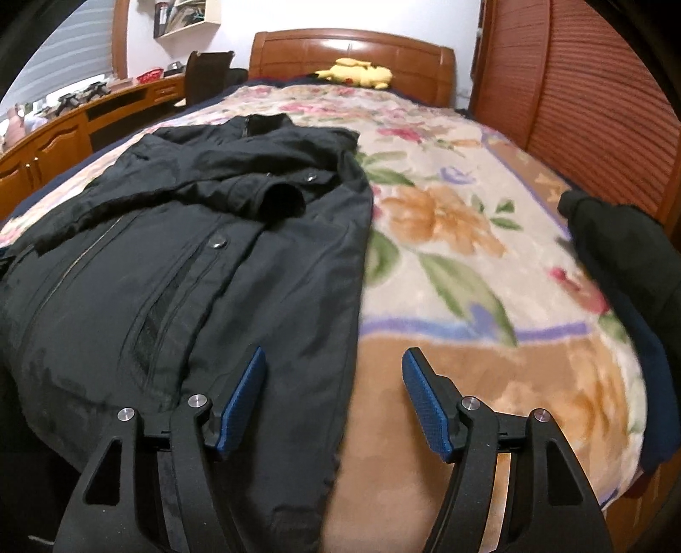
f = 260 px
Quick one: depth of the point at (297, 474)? 88 mm
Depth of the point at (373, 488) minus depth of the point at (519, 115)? -635 mm
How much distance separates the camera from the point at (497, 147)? 507 mm
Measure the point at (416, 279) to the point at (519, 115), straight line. 1138 mm
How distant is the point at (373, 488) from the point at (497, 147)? 726 mm
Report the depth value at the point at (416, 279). 198 mm
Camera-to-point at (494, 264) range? 226 mm
